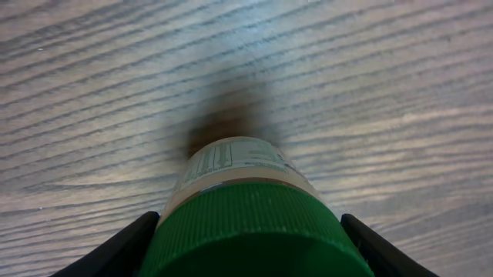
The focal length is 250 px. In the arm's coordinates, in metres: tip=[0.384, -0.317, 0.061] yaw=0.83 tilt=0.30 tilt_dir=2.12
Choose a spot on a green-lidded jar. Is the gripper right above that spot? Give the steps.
Green-lidded jar: pixel (249, 225)
Going straight down, the gripper lands at: (237, 174)
Error right in the picture ≈ -0.002 m
Error up in the picture ≈ 0.018 m, after correcting for the viewing angle (in raw pixels, the point is below the landing spot)
Picture right, in the arm's axes = (cos(yaw), sin(yaw)) = (cos(0.83), sin(0.83)) = (0.675, 0.738)
Picture up, in the arm's axes = (-sin(yaw), cos(yaw)) = (-0.738, 0.675)
Move = error right × picture right + error up × picture up = -0.002 × (0.675, 0.738) + 0.018 × (-0.738, 0.675) = (-0.015, 0.011) m
Target = tip + move = (0.384, -0.317) + (-0.015, 0.011) = (0.369, -0.306) m
Distance to move = √((-0.015)² + 0.011²) = 0.019 m
Lined up (within 0.02 m)? 0.019 < 0.02, so yes
